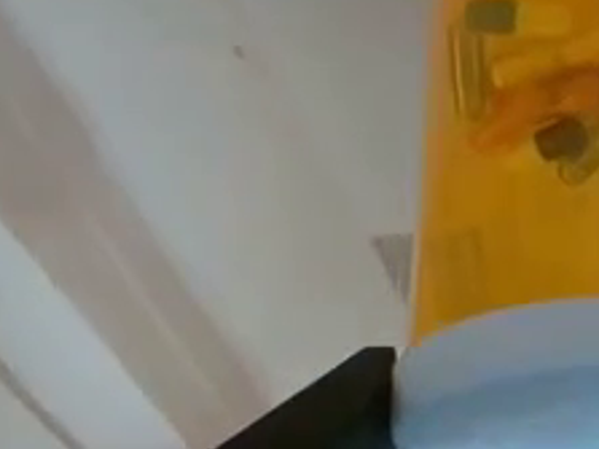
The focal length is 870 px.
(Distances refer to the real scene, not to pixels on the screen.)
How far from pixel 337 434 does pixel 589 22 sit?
59mm

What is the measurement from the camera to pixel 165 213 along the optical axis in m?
0.214

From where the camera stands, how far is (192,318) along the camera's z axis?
0.237 meters

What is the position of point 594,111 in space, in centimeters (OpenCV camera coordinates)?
(3.3, -1.3, 9.5)

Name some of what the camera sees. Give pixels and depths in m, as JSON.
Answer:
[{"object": "large orange bottle", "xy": [573, 122], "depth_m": 0.095}]

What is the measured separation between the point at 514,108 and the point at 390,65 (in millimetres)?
72

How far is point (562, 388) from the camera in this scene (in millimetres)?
76

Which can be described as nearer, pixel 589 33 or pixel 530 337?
pixel 530 337

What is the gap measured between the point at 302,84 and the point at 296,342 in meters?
0.078

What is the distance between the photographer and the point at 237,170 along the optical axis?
0.199m

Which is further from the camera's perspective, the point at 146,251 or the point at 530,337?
the point at 146,251

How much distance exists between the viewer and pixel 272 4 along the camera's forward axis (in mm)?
169

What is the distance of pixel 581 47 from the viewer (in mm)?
101

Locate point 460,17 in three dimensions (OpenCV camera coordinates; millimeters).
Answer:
(22, -28, 115)

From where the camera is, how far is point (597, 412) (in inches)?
3.08

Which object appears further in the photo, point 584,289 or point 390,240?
point 390,240

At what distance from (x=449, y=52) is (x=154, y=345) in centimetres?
15.5

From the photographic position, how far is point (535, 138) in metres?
0.095
